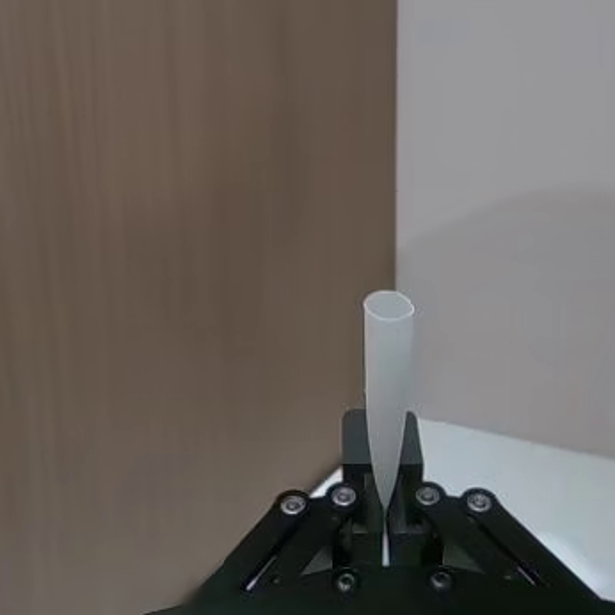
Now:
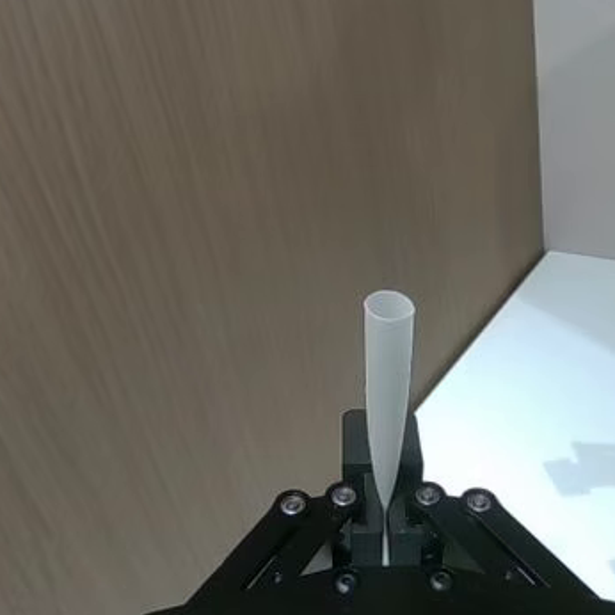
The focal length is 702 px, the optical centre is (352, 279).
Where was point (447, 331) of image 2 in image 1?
[289, 475]
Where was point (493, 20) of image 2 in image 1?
[358, 192]
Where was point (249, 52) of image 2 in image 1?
[124, 169]
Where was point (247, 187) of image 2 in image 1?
[102, 290]
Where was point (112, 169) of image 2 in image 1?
out of view
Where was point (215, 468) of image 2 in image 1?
[18, 576]
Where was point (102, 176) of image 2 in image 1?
out of view
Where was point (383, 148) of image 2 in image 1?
[242, 282]
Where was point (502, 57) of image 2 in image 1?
[364, 226]
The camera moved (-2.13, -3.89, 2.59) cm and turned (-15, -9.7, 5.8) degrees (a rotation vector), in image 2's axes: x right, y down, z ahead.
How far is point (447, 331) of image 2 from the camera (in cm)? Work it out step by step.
Match in image 1: (289, 475)
Lens distortion: small
With the camera's turn undone = (289, 475) rotated by (15, 9.7, -5.8) degrees = (419, 286)
Disparity in y = 286 − 331 = -45 px
Pixels from centre = 286 − 279 = 7 px
Depth = (focal length × move down − pixels from centre × move ahead) / disparity = (702 × (-3.89) − 7 × 2.59) / (-45) = (-2730.78 − 18.13) / (-45) = -2748.91 / (-45) = 61.1 cm
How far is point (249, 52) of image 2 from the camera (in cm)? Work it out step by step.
Match in image 1: (124, 169)
Lens distortion: small
With the camera's turn undone = (124, 169) rotated by (15, 9.7, -5.8) degrees = (219, -4)
Disparity in y = -4 − 52 = -56 px
Pixels from centre = -4 − 279 = -283 px
Depth = (focal length × move down − pixels from centre × move ahead) / disparity = (702 × (-3.89) − (-283) × 2.59) / (-56) = (-2730.78 − (-732.97)) / (-56) = -1997.81 / (-56) = 35.7 cm
